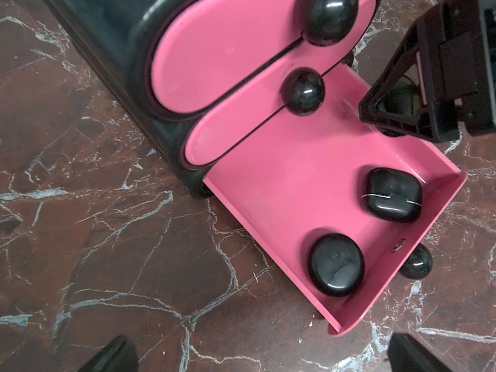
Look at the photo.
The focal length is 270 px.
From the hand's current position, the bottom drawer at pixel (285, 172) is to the right.
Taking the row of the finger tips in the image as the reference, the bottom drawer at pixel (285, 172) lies above it.
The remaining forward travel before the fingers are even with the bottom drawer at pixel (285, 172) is 0.172 m.
